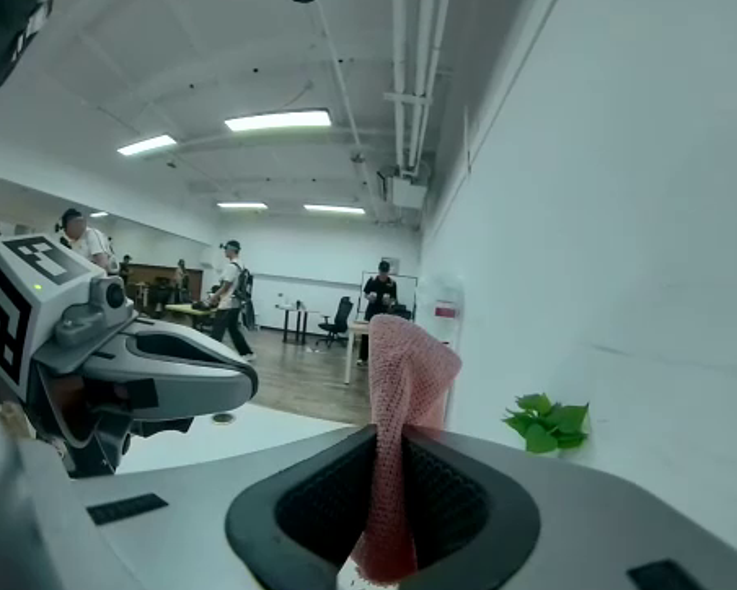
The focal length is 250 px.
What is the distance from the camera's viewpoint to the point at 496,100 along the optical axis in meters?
1.03

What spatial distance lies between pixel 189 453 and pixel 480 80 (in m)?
2.32

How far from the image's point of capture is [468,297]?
1359mm

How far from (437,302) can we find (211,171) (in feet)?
16.70

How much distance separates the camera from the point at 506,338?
795 millimetres

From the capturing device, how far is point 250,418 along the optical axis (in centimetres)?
60.0

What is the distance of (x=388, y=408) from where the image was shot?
101 millimetres

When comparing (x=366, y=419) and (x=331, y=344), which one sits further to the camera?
(x=331, y=344)

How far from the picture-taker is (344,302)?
477.0 centimetres

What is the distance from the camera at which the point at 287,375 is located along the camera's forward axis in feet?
10.46

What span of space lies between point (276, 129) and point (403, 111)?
2117mm

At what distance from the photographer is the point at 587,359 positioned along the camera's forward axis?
0.38 m

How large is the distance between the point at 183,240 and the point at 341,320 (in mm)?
3906

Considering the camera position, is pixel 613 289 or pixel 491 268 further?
pixel 491 268

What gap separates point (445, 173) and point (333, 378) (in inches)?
114.54

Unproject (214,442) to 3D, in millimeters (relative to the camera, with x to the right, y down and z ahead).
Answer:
(-352, 321, 463)

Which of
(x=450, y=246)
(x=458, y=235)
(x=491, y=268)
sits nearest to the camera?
(x=491, y=268)

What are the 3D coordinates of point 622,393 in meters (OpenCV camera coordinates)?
(0.423, 0.166, 0.272)

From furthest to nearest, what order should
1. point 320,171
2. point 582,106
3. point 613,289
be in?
point 320,171, point 582,106, point 613,289

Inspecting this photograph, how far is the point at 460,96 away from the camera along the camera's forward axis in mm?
1797

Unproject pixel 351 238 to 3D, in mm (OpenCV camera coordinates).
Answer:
(-340, -1086, 4757)

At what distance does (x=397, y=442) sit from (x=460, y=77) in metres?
2.79

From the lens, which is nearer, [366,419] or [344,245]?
[366,419]
